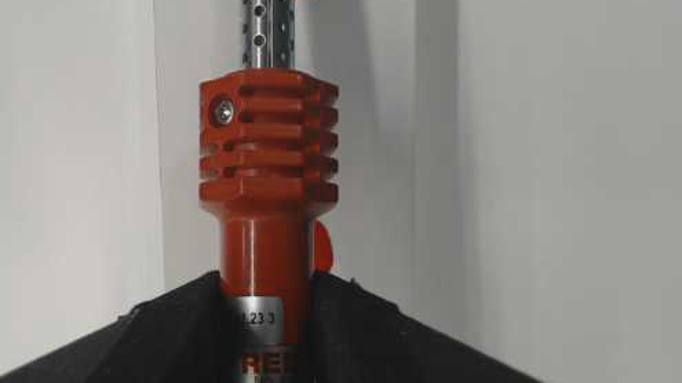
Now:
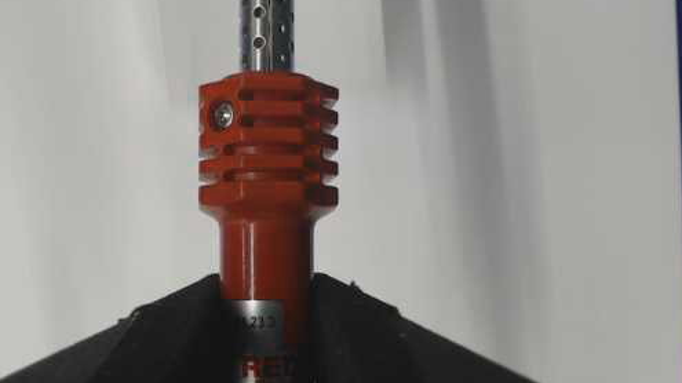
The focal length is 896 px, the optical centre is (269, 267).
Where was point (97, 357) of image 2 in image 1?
on the gripper
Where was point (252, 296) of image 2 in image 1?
moved
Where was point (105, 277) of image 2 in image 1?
out of view
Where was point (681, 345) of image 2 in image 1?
out of view
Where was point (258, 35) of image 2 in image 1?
moved
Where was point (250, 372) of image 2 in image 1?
moved
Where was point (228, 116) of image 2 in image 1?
moved
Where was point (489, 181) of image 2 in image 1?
out of view
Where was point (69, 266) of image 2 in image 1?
out of view
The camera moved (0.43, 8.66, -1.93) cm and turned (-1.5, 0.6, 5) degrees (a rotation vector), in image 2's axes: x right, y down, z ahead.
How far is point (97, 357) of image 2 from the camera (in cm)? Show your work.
Match in image 1: it moves with the camera, so can't triangulate
Depth ≈ 10.2 cm
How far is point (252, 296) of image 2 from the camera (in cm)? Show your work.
Match in image 1: it moved, so can't triangulate
Depth ≈ 15.0 cm
